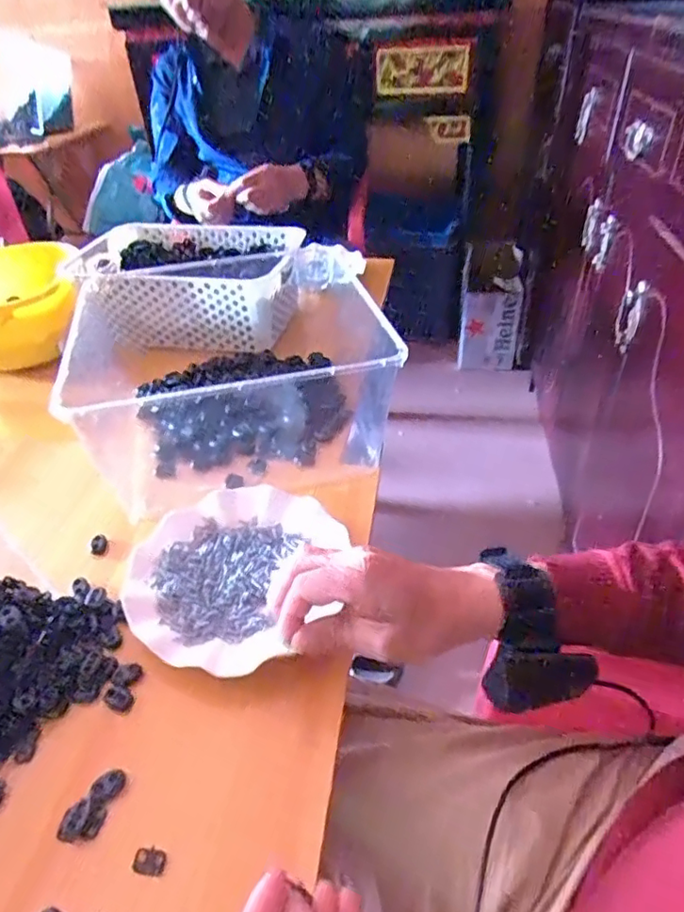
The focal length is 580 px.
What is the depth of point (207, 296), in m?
0.80
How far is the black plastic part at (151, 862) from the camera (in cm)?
34.2
